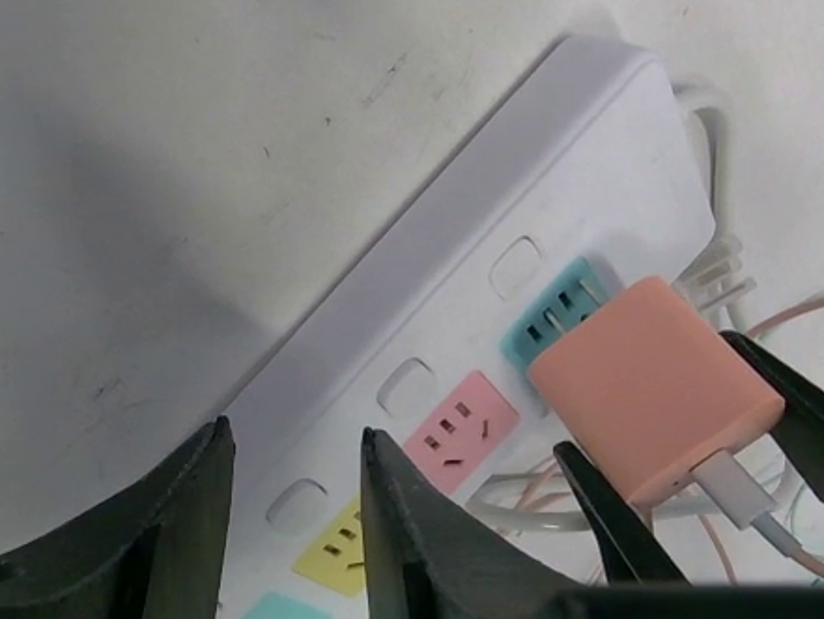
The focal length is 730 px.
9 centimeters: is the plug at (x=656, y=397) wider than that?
no

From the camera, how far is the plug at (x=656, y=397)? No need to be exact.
The depth is 17 centimeters.

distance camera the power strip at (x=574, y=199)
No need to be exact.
18 centimeters, roughly.

